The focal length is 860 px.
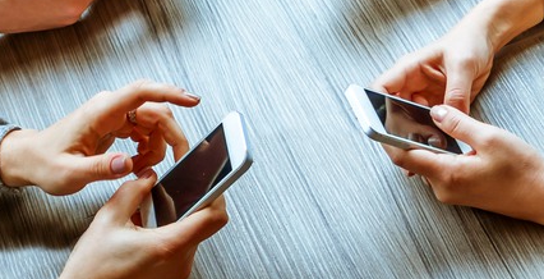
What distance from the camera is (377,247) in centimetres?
83

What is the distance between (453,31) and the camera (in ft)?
2.97

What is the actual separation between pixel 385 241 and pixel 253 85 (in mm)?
231

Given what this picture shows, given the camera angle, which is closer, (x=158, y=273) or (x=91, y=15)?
(x=158, y=273)

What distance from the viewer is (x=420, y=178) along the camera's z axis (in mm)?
864

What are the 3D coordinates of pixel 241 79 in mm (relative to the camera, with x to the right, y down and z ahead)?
(-32, -65, 944)

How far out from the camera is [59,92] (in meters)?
0.98

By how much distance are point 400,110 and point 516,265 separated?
0.61ft

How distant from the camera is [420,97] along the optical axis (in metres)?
0.92

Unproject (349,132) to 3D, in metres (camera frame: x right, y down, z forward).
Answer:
(0.08, -0.01, 0.90)

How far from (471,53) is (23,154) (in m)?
0.46

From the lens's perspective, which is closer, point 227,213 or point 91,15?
point 227,213

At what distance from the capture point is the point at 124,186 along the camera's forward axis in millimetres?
870

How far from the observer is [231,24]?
38.7 inches

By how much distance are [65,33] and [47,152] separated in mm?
208

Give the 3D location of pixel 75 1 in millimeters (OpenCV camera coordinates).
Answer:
(-222, -157, 1004)

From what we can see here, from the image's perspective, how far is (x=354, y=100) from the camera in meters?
0.82

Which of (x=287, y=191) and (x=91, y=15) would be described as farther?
(x=91, y=15)

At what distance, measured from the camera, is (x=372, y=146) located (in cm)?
89

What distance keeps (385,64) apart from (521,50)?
0.15 metres

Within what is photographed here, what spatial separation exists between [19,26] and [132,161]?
0.81 ft
